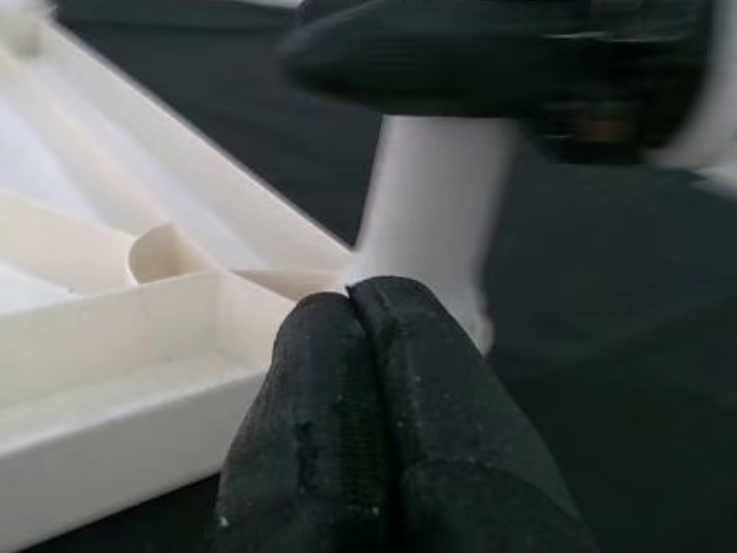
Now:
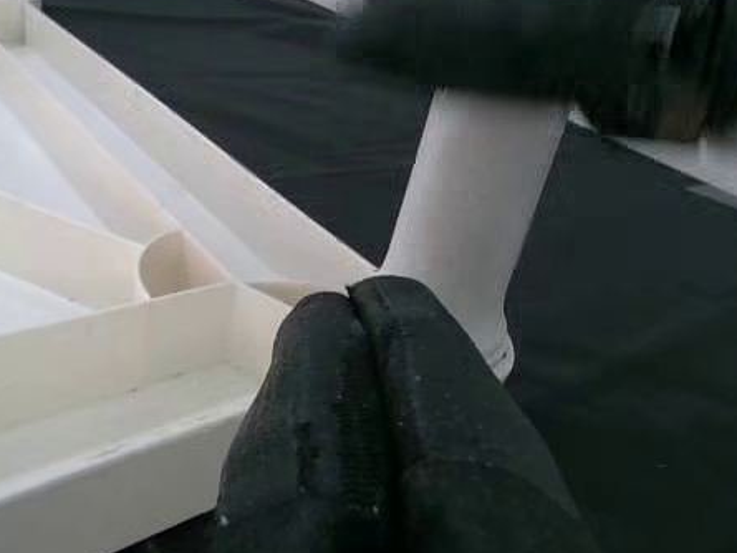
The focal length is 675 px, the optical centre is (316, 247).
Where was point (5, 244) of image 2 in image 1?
[9, 239]
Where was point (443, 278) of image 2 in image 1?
[415, 266]
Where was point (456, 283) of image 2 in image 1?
[423, 267]
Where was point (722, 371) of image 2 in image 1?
[707, 359]
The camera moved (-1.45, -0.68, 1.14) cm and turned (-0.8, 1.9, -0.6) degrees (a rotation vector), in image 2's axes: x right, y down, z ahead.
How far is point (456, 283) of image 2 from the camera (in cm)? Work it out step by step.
Same point in image 1: (423, 267)
Lens distortion: small
Without the rotation = (423, 267) rotated by (0.8, -1.9, 0.6) degrees = (400, 258)
Shift in x = 400 - 456 = -56 px
Pixels from centre = 400 - 316 = 84 px
Depth = (focal length * move right - pixels from centre * move ahead) / shift = (675 * (-1.45) - 84 * 1.14) / (-56) = (-978.75 - 95.76) / (-56) = -1074.51 / (-56) = 19.2 cm
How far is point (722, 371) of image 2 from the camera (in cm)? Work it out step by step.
Same point in image 1: (707, 359)
Lens distortion: small
Without the rotation = (707, 359) rotated by (0.8, -1.9, 0.6) degrees = (676, 351)
Shift in x = 676 - 722 = -46 px
Pixels from centre = 676 - 316 = 360 px
Depth = (focal length * move right - pixels from centre * move ahead) / shift = (675 * (-1.45) - 360 * 1.14) / (-46) = (-978.75 - 410.4) / (-46) = -1389.15 / (-46) = 30.2 cm
